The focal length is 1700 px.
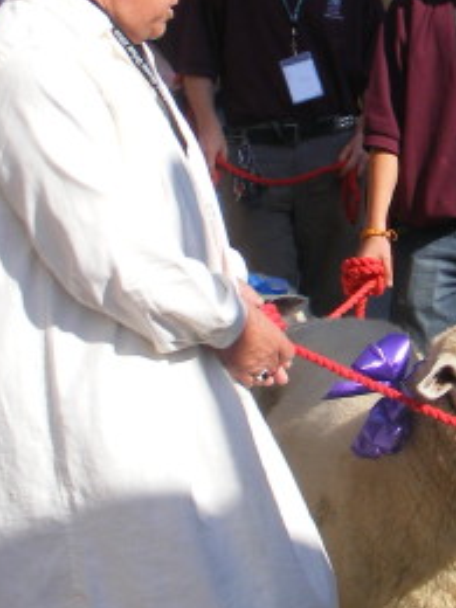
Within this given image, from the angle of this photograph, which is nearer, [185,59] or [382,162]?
[382,162]

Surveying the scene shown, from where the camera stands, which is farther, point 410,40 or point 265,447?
point 410,40

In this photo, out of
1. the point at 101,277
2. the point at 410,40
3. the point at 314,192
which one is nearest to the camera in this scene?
the point at 101,277

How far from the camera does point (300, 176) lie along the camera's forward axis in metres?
6.01

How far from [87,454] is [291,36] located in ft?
10.7

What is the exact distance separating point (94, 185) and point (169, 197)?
25 centimetres

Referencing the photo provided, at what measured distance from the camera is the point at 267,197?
6.03m

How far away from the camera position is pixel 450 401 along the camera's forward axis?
403 centimetres

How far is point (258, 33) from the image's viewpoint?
607 cm

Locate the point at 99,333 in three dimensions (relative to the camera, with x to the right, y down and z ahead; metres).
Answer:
(-0.23, 0.05, 3.10)

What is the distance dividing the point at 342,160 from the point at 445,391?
6.96ft

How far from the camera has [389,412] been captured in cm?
408

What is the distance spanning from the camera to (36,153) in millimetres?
3025

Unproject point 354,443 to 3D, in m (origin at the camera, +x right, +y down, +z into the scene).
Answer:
(0.31, 0.34, 4.20)

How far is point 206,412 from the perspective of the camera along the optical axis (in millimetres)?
3200

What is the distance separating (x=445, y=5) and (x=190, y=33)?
144 centimetres

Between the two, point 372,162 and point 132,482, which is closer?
point 132,482

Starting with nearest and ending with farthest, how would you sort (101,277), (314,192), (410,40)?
(101,277)
(410,40)
(314,192)

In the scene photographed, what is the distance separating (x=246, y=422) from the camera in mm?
3310

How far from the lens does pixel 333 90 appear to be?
608 cm

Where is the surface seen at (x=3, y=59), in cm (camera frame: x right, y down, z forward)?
(-41, -45, 311)

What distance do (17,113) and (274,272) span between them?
3123 millimetres

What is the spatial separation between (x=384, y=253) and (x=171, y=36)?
6.61 ft
